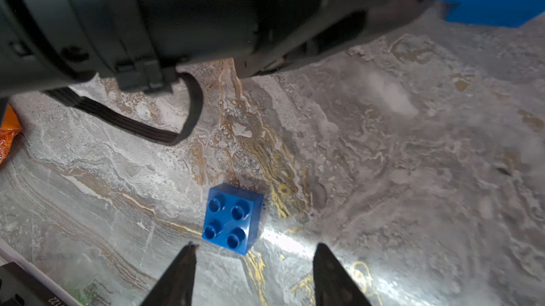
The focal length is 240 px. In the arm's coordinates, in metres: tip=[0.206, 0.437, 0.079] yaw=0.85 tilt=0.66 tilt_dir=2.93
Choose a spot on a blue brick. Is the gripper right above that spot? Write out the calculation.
Blue brick: pixel (231, 219)
Spot straight below the gripper: (288, 216)
Gap right in the image ~ -0.029 m
Gap up in the image ~ 0.001 m
Image right, in the arm's axes = (cos(yaw), sin(yaw)) = (cos(0.85), sin(0.85)) = (0.660, 0.751)
Image up, in the arm's axes = (-sin(yaw), cos(yaw)) = (-0.751, 0.660)
Move = gap right * image right + gap up * image up = -0.029 * (0.660, 0.751) + 0.001 * (-0.751, 0.660) = (-0.020, -0.021) m
Goal = tip + move = (0.206, 0.437) + (-0.020, -0.021) = (0.186, 0.416) m
Length of the move = sqrt((-0.020)**2 + (-0.021)**2) = 0.029 m
Lined up (within 0.02 m)? 0.029 >= 0.02, so no
